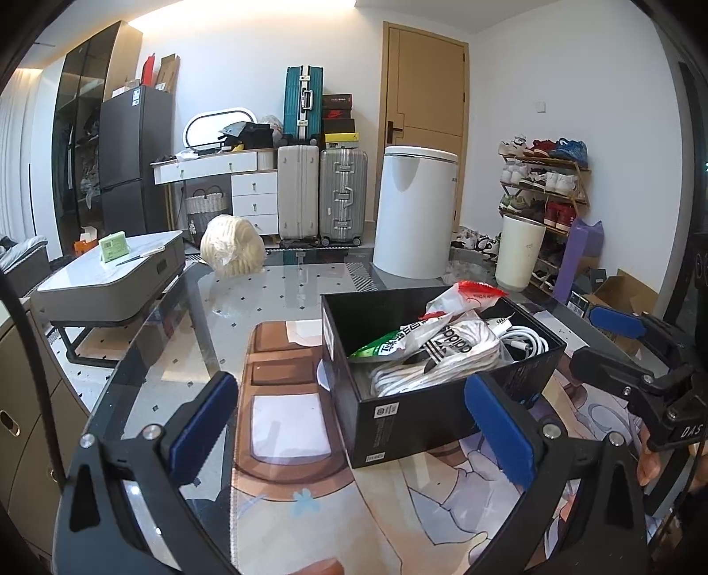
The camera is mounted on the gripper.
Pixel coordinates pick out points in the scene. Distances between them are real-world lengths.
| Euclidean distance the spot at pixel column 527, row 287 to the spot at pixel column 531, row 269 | 0.06m |
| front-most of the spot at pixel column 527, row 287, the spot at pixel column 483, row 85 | The spot at pixel column 527, row 287 |
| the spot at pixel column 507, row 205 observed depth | 1.63m |
